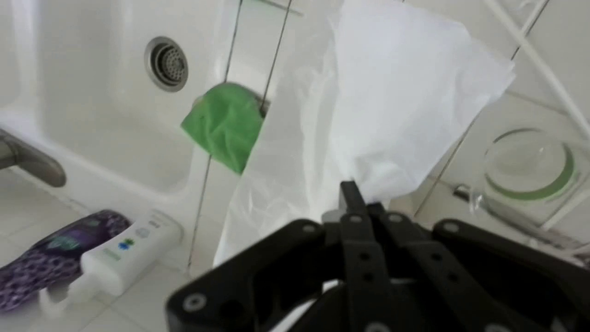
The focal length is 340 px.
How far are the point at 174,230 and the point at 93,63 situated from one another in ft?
1.318

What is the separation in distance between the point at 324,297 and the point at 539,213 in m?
0.348

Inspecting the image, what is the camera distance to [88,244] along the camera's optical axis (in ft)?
1.840

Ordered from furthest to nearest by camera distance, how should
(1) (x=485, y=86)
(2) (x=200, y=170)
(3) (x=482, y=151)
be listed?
(2) (x=200, y=170) → (3) (x=482, y=151) → (1) (x=485, y=86)

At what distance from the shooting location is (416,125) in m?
0.152

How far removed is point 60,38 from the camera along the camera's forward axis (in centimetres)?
60.9

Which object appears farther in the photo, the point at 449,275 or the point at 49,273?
the point at 49,273

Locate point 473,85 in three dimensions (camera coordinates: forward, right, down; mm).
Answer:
(151, 79, -36)

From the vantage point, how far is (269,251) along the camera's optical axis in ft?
0.350

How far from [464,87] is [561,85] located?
22.1 centimetres

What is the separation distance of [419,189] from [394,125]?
256 millimetres

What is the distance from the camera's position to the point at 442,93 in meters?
0.151

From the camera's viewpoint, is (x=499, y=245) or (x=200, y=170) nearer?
(x=499, y=245)

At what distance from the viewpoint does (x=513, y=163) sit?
0.325 m

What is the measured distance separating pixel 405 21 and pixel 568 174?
0.829ft

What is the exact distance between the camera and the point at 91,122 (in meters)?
0.713

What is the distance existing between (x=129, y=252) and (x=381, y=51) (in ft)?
1.585

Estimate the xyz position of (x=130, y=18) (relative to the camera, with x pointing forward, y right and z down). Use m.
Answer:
(0.671, -0.329, -0.295)

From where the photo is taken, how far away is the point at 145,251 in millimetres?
519

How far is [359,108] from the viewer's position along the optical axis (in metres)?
0.162

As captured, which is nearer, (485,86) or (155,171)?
(485,86)

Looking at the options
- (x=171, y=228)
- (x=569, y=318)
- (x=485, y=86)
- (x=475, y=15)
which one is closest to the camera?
(x=569, y=318)

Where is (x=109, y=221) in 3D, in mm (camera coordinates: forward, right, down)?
(610, -338, 98)
